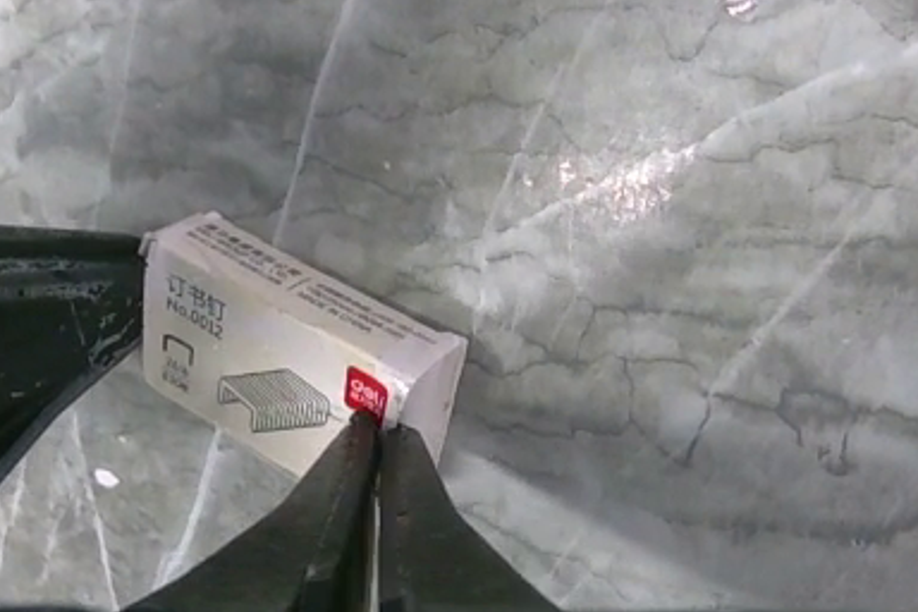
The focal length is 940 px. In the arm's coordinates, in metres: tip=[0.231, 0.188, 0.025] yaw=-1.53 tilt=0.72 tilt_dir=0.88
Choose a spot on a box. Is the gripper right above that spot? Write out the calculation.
Box: at (261, 345)
Going straight down, the gripper lands at: (427, 412)
Gap right in the picture ≈ -0.021 m
Gap up in the picture ≈ 0.014 m
Picture right, in the arm's axes = (cos(yaw), sin(yaw)) = (cos(-1.53), sin(-1.53)) = (0.041, -0.999)
Picture up, in the arm's axes = (-sin(yaw), cos(yaw)) = (0.999, 0.041)
Move = gap right × picture right + gap up × picture up = -0.021 × (0.041, -0.999) + 0.014 × (0.999, 0.041) = (0.013, 0.022) m
New position = tip + move = (0.231, 0.188) + (0.013, 0.022) = (0.244, 0.210) m
Length of the move = √(0.013² + 0.022²) = 0.026 m
Lined up (within 0.02 m)? 0.026 ≥ 0.02, so no
